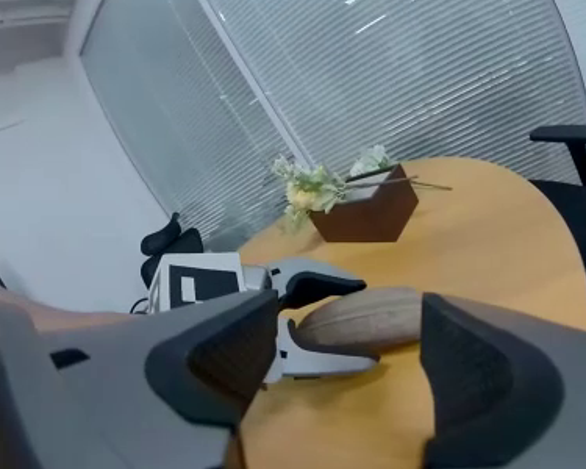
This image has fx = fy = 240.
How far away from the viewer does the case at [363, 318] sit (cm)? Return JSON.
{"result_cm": 20.9}
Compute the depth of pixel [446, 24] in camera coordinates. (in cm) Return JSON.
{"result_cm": 41.7}
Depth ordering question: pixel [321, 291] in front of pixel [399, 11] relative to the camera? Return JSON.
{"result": true}
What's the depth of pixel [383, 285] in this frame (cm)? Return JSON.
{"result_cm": 33.2}
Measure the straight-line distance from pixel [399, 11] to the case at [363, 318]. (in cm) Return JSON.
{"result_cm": 80.8}
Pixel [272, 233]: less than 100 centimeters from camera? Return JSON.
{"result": true}
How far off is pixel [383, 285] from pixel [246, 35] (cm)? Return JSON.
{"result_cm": 93.2}
